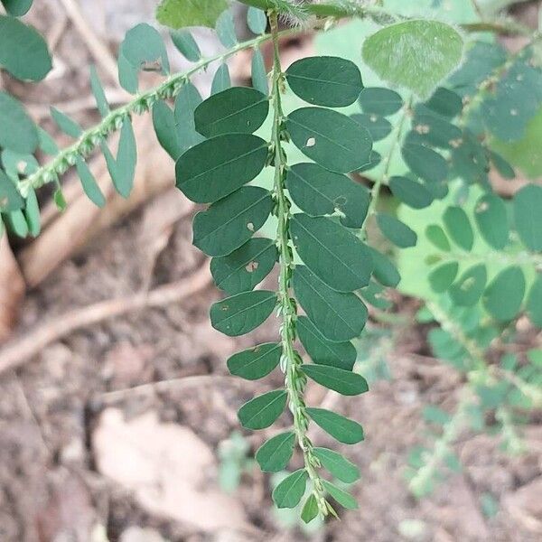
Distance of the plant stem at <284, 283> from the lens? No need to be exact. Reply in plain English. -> The plant stem at <284, 283> sits 0.18 metres from the camera.
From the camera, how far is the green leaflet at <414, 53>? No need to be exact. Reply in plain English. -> Along the camera's viewing axis, the green leaflet at <414, 53> is 0.17 metres out.
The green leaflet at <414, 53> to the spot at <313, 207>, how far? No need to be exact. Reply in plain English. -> In the real scene, the green leaflet at <414, 53> and the spot at <313, 207> are separated by 0.03 metres, point to point.
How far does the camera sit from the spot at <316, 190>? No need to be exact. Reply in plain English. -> The z-distance from the camera to the spot at <316, 190> is 0.18 metres.
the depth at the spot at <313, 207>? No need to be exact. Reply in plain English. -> The camera sees the spot at <313, 207> at a depth of 0.17 metres.
